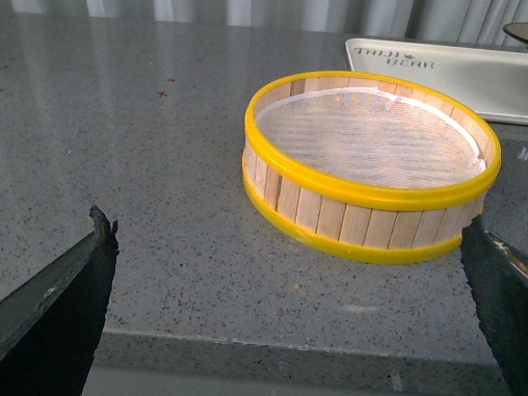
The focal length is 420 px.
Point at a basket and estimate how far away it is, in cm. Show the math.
Location: (386, 221)
Edge pixels: (246, 143), (485, 191)
Apparent span = √((485 − 246)² + (191 − 143)²) = 244 px
Physical span ≈ 18.2 cm
Distance = focal length × physical span ÷ apparent span = 420 × 18.2 ÷ 244 = 31.3 cm
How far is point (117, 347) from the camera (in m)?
0.258
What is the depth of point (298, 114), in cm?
43.5
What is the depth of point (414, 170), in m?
0.366
